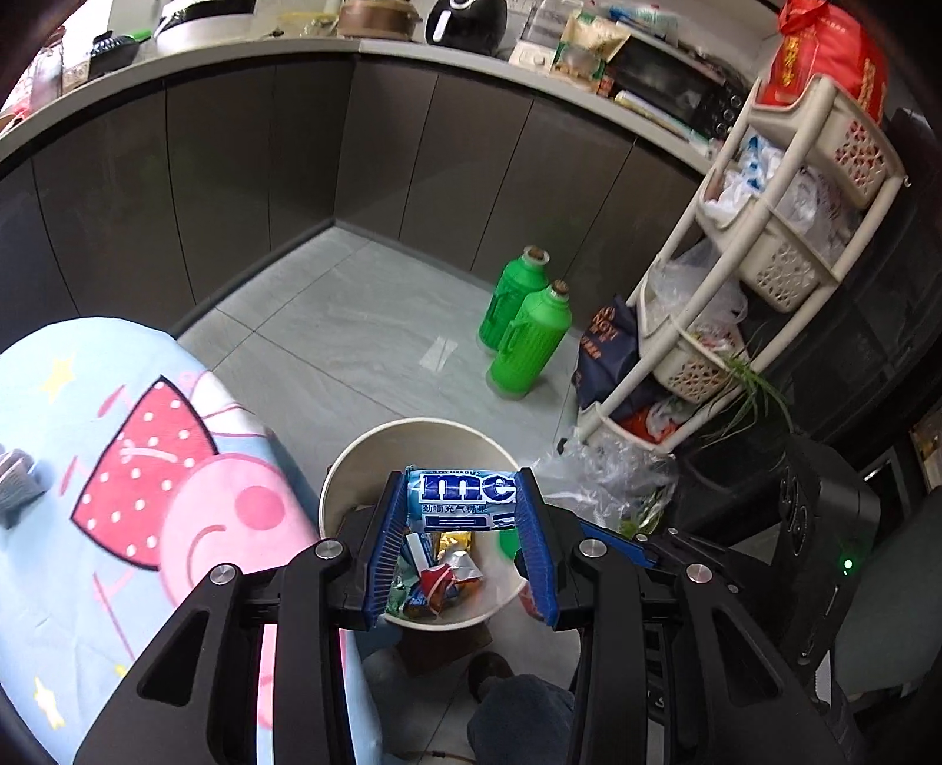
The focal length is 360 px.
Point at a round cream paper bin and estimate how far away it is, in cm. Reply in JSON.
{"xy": [354, 465], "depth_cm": 33.0}
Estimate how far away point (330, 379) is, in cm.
90.8
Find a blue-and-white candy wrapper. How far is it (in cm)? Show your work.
Position in the image: (463, 499)
Endpoints: (461, 469), (461, 531)
Size in the image = 531 − 469 = 62 px
True size ≈ 2.2 cm
Depth = focal length × true size ÷ size in the image = 360 × 2.2 ÷ 62 = 12.8 cm
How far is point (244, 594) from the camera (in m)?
0.06
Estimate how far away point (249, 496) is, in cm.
17.2
